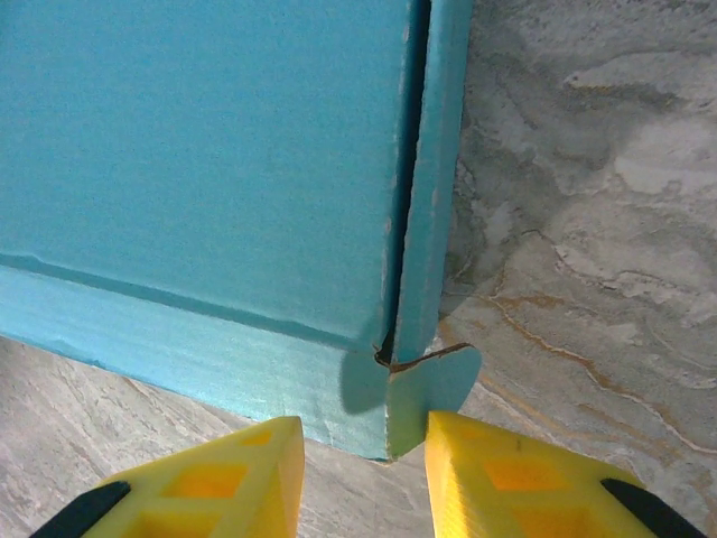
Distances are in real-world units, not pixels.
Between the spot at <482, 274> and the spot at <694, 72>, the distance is 0.06m.
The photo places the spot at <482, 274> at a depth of 0.11m.
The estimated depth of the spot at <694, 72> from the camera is 0.08m.
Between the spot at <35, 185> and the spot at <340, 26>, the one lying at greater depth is the spot at <35, 185>.
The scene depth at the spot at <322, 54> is 0.09m.
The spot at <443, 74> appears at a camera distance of 0.08m.
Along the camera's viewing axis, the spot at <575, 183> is 0.09m out.
